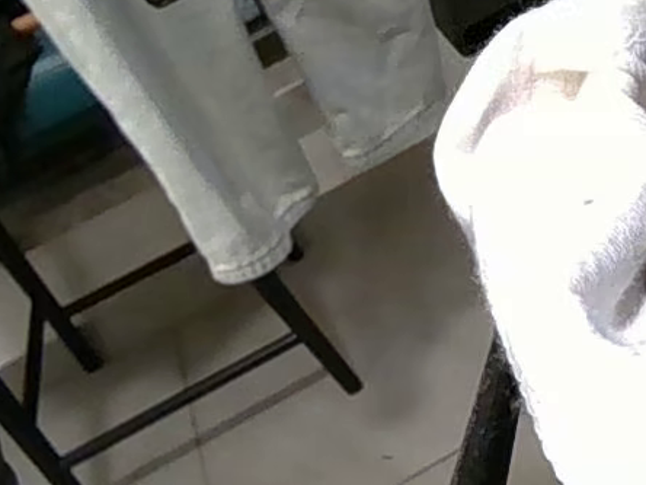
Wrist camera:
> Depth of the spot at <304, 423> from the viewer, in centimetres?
The depth is 132.0 centimetres.
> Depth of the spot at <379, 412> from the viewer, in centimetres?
The depth is 127.1 centimetres.
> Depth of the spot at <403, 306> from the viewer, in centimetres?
The depth is 141.4 centimetres.
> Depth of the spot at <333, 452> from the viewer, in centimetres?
The depth is 125.1 centimetres.
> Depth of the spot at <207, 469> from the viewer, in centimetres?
The depth is 132.6 centimetres.
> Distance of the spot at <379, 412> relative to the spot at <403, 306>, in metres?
I'd say 0.201 metres.
